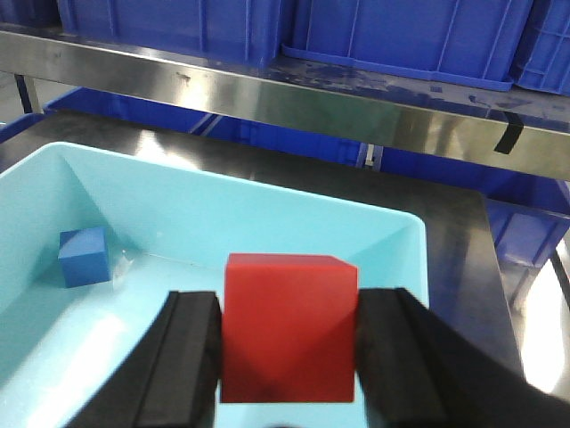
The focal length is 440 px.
How far does the light-blue bin located at (419, 234) lie from the point of view of this shot? If something is missing from the image, reply 'n/a'.

327 millimetres.

how far the blue cube located at (83, 255) from point (429, 14)
If something is missing from the image, reply 'n/a'.

550 millimetres.

What's the camera's distance to point (195, 160)?

572 millimetres.

